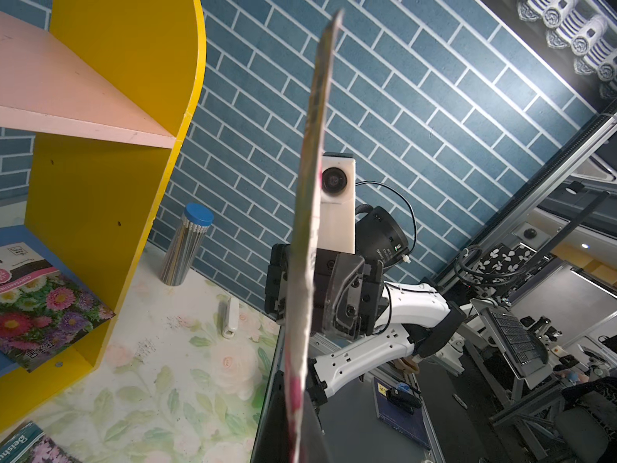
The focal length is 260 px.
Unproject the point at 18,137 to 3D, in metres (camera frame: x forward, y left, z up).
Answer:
(0.527, 0.628, 0.192)

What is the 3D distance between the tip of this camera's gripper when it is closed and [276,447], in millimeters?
30

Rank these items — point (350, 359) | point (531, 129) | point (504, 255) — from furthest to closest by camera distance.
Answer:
point (504, 255) > point (531, 129) > point (350, 359)

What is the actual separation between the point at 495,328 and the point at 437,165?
1.245 feet

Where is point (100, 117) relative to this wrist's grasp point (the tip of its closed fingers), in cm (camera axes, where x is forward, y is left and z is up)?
(11.2, 16.2, 14.3)

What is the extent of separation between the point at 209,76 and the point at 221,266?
48.1 centimetres

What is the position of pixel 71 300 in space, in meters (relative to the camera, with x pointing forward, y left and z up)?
(0.327, 0.326, -0.089)

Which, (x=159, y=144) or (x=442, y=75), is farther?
(x=442, y=75)

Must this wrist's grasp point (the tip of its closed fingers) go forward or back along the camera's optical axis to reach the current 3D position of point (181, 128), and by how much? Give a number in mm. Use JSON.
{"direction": "forward", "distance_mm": 178}

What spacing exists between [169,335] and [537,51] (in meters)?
0.937

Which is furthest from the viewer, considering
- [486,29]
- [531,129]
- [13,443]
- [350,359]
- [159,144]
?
[531,129]

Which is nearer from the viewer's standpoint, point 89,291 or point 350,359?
point 89,291

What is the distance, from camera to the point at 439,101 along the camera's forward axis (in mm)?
617

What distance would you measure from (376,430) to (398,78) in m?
0.811

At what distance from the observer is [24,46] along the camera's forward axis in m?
0.219

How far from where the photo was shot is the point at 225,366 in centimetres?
55.4

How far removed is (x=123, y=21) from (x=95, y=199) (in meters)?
0.191

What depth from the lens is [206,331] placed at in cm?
59.5

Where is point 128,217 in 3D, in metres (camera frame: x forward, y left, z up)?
(0.311, 0.227, 0.016)

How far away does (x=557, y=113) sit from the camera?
619mm

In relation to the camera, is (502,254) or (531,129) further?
(502,254)

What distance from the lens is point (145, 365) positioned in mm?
454

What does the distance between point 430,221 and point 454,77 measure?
30.7 cm

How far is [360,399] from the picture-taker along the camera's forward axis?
0.735 meters

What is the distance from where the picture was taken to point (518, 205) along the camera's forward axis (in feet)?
2.178

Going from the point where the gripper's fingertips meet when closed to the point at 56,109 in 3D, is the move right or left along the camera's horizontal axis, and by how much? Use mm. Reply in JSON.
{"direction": "left", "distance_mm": 169}

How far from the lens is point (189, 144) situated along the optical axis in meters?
0.669
